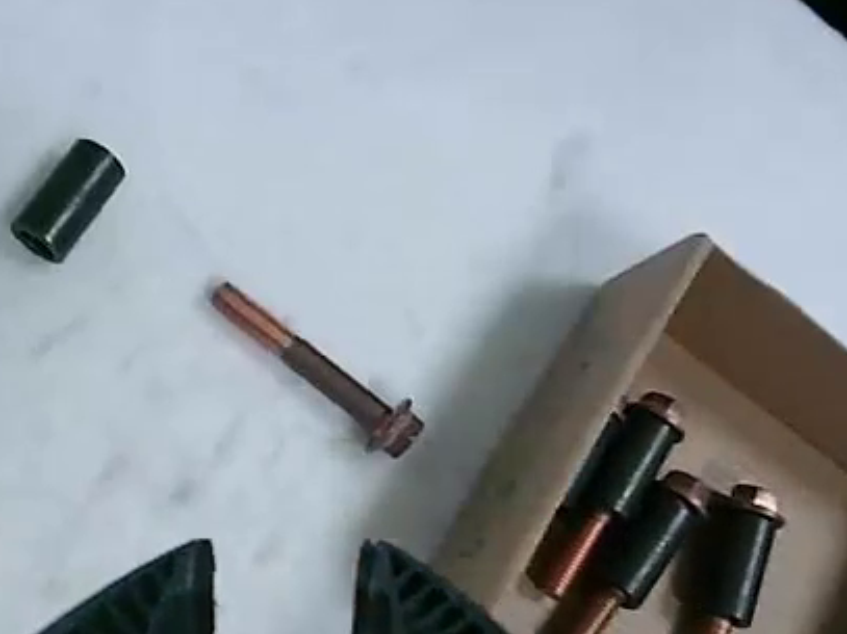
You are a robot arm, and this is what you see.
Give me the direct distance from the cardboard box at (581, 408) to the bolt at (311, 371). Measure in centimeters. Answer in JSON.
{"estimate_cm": 7.9}
